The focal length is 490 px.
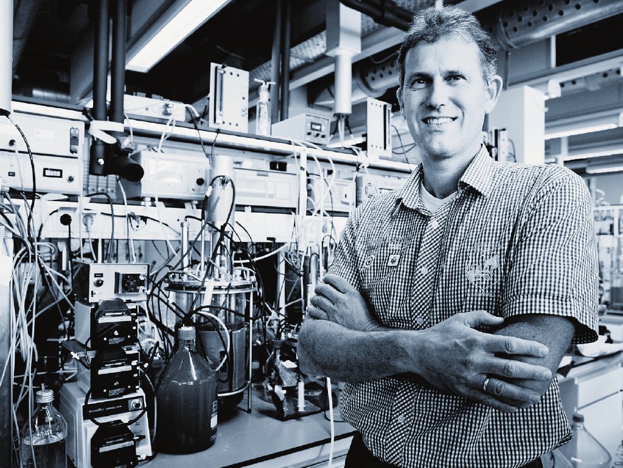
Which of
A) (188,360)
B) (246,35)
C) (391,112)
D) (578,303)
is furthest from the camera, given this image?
(246,35)

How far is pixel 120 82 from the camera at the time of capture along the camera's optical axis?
2.04 meters

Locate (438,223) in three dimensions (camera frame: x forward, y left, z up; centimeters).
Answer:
(110, -29, 2)

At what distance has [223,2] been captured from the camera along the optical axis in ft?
8.14

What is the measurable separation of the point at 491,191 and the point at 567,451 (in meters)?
2.19

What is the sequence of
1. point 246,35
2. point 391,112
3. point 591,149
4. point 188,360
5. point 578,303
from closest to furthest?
point 578,303, point 188,360, point 391,112, point 246,35, point 591,149

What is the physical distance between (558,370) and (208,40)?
4.31m

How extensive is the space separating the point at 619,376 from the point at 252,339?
2422mm

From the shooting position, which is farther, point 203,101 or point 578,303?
point 203,101

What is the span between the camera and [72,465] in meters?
1.34

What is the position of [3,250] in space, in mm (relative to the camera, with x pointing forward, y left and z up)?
(1341, 842, -44)

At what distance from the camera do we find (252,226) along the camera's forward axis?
2112 millimetres

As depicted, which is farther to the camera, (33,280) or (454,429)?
(33,280)

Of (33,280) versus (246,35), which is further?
(246,35)

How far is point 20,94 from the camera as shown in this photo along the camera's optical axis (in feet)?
17.5

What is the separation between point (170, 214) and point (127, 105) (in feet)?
1.66

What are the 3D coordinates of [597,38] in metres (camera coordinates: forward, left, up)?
(3.86, -2.28, 1.56)

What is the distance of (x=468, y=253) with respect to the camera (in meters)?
1.01

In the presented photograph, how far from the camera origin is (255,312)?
2.06m

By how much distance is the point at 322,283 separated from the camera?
4.06 feet

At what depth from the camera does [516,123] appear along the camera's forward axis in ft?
10.4

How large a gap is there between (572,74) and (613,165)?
6813 mm

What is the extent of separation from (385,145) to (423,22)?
1.51m
